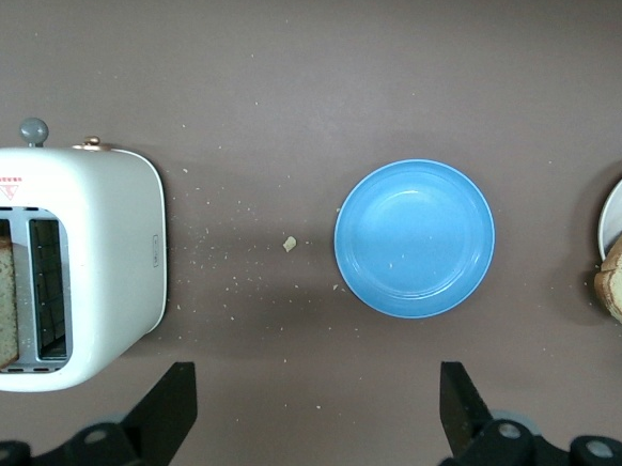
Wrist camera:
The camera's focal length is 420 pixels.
Question: To close up the packing gap between the gripper and the toaster, which direction should the toaster be pushed, as seen from the camera, left or right?
Answer: right

Question: Which way should the camera pan to bring the toaster to the centre of the view, right or left?
Answer: left

